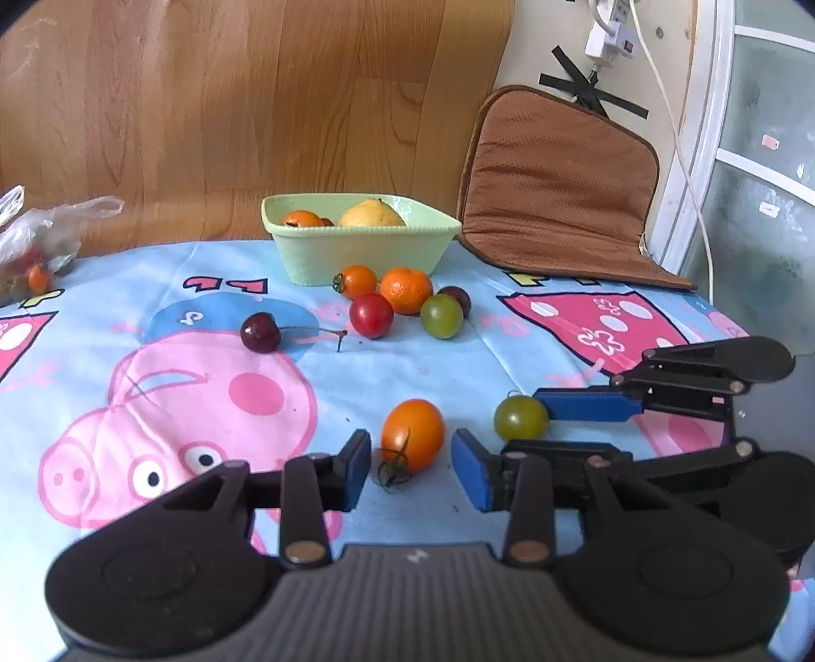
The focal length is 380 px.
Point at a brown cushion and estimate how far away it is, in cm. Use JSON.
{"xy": [559, 187], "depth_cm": 49.7}
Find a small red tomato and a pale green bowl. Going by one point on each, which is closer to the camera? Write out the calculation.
Small red tomato: pixel (369, 313), depth: about 23.7 cm
Pale green bowl: pixel (312, 253), depth: about 28.0 cm
Comparison: 23.7 < 28.0
Closer to the camera: small red tomato
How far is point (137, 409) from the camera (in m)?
0.161
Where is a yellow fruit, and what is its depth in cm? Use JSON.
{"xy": [372, 212], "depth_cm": 31.7}
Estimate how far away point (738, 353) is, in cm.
14.0
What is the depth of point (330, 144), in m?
0.406
